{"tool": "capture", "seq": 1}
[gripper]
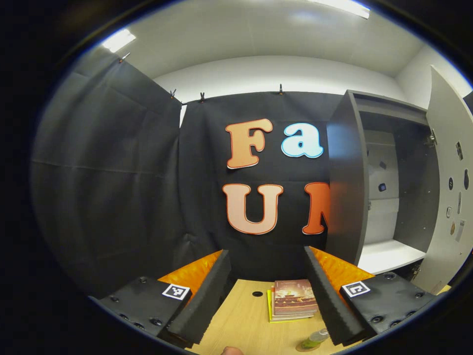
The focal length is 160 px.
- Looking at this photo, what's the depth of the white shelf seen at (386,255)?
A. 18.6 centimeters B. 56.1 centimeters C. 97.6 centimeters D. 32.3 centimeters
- D.
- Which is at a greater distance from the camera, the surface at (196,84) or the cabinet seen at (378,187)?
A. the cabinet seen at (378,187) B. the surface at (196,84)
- B.
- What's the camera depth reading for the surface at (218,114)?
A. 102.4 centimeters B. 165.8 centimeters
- A.
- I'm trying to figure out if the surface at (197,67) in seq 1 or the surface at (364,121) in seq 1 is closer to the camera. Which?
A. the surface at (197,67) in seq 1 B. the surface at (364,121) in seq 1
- B.
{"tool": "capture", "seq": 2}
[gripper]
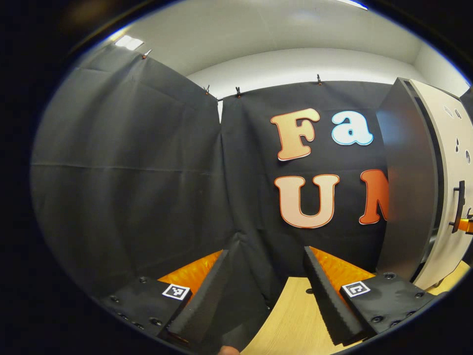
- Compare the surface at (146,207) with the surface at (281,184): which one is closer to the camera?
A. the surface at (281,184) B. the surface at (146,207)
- B.
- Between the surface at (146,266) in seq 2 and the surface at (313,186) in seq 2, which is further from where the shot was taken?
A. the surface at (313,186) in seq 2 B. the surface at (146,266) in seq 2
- A.
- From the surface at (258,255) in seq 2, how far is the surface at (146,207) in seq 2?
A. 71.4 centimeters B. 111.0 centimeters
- A.
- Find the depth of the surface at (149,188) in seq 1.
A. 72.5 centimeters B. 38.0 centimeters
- A.
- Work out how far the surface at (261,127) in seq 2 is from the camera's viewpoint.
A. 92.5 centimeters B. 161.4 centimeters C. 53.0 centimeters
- A.
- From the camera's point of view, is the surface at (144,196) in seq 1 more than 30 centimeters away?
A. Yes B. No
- A.
